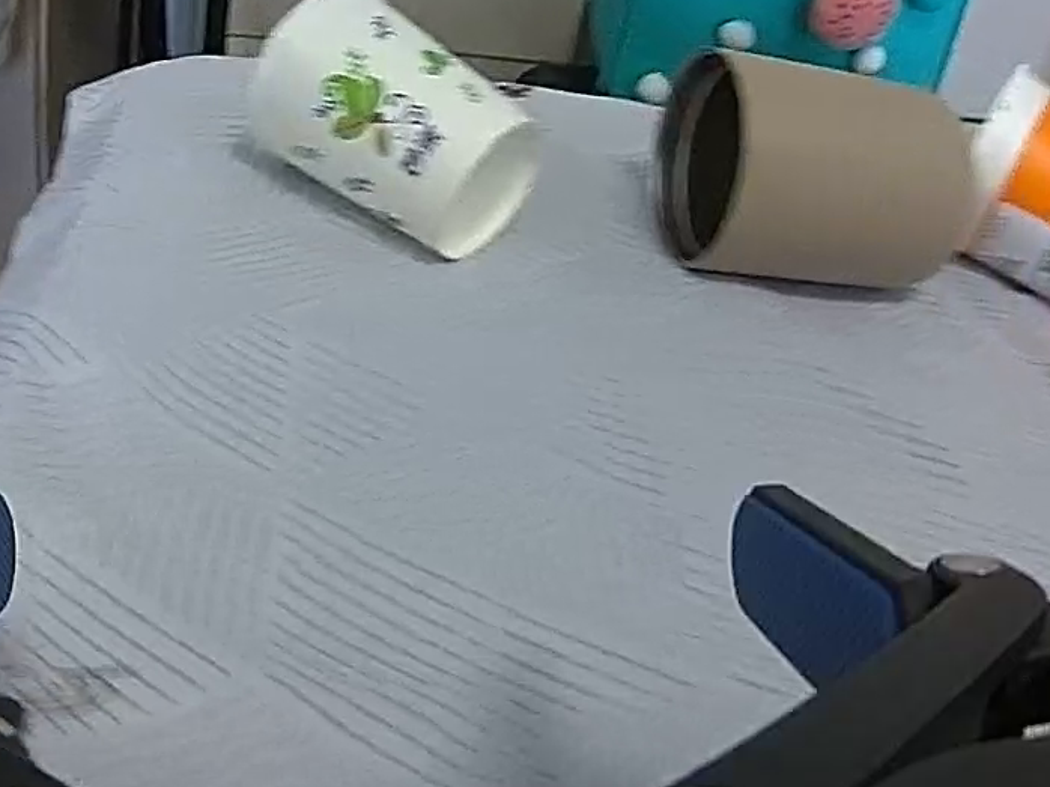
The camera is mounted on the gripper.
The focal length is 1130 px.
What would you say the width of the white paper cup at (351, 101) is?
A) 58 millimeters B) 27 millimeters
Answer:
A)
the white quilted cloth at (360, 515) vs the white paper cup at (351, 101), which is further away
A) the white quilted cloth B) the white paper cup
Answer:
B)
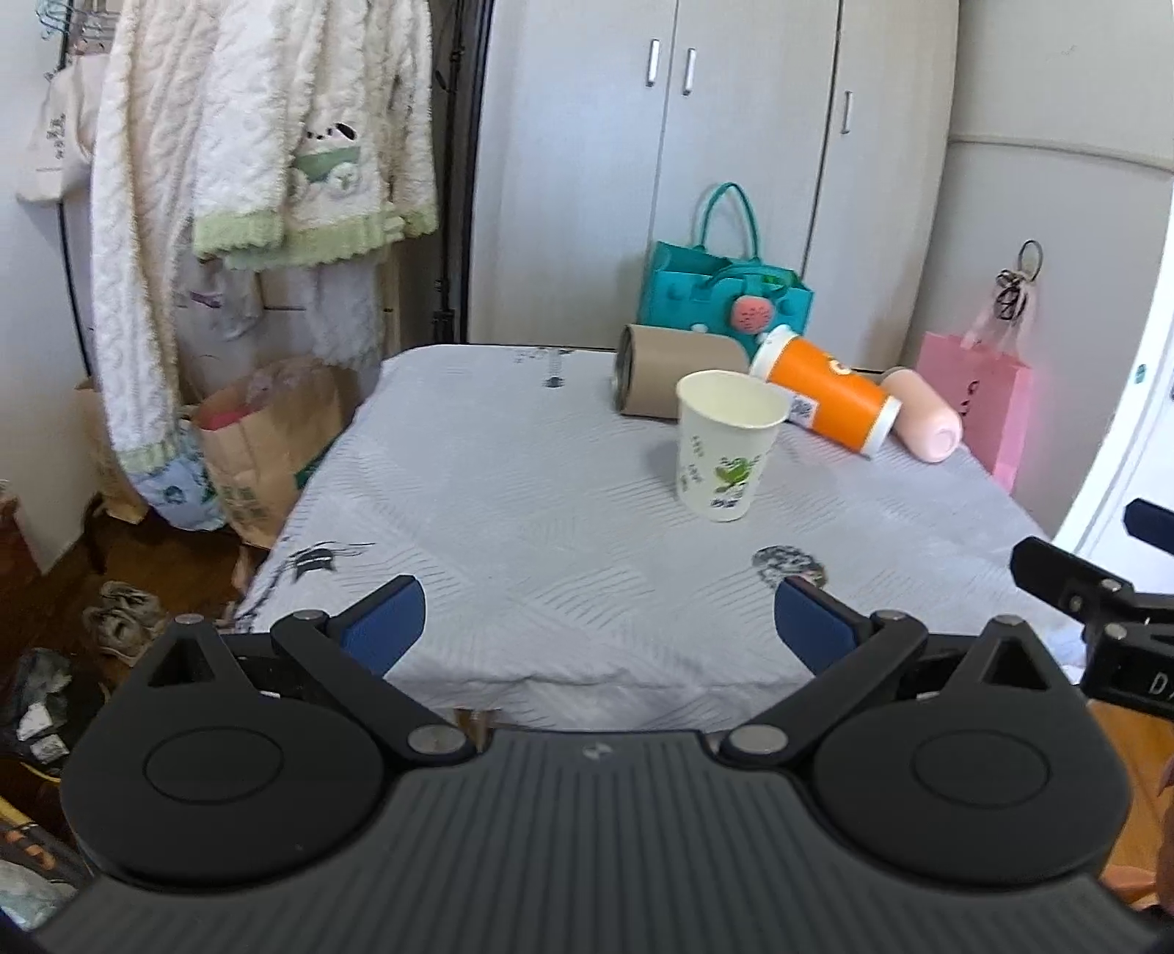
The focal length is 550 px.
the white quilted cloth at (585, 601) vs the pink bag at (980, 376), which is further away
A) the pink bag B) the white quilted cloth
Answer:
A)
